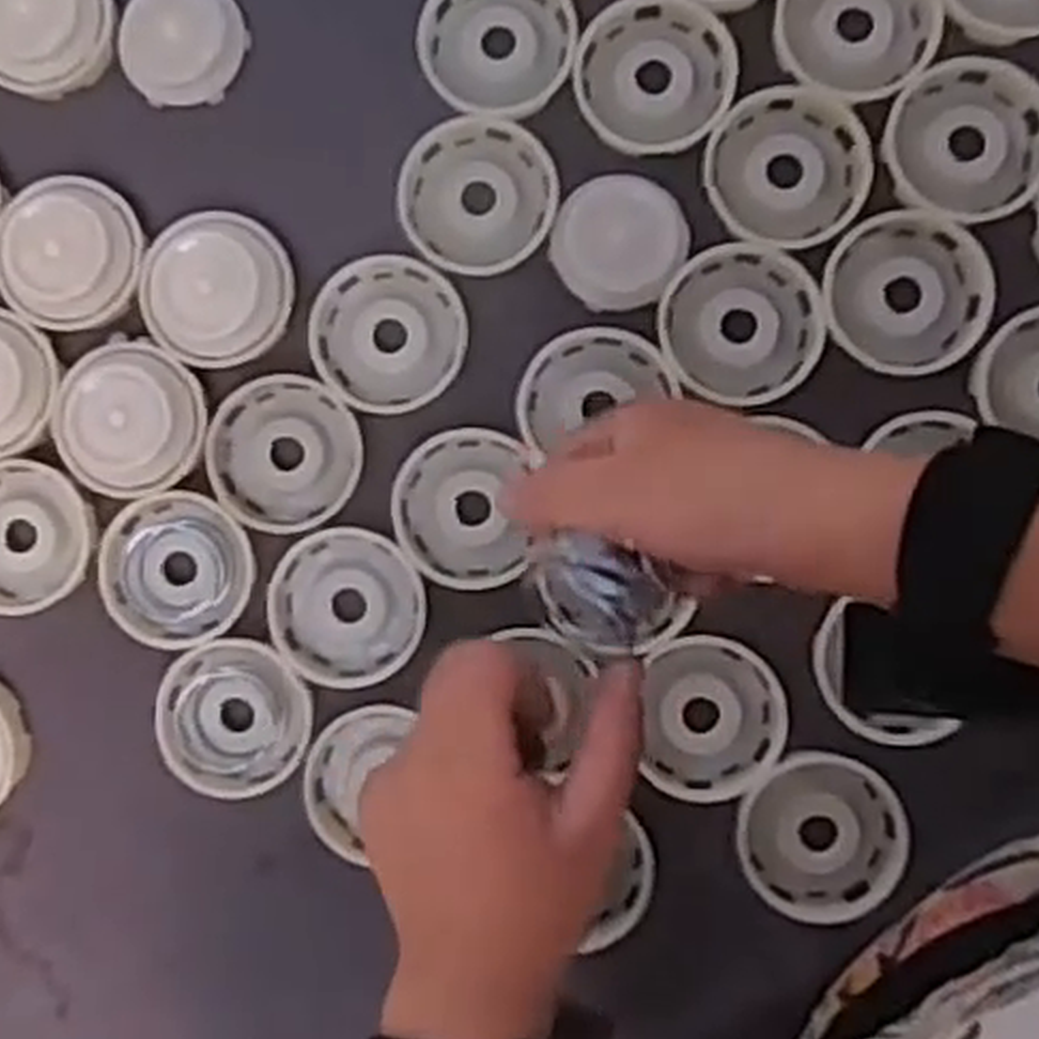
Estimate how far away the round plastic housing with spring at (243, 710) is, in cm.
53.6
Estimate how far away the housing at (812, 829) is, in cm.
52.0
